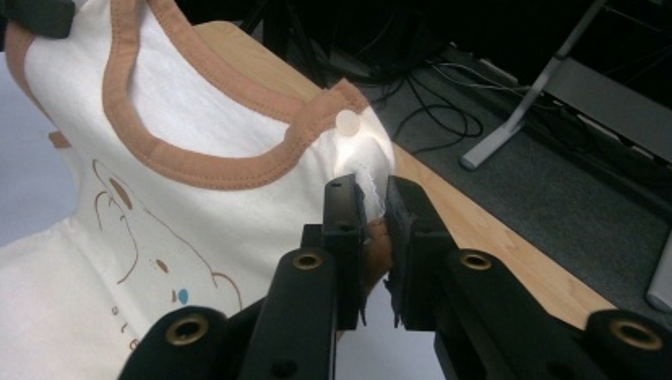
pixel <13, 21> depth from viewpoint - 15 centimeters.
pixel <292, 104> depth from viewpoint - 14 centimeters.
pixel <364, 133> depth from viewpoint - 11 centimeters.
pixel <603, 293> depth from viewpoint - 118 centimeters.
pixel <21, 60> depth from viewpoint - 16 centimeters.
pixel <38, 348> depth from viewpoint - 23 centimeters.
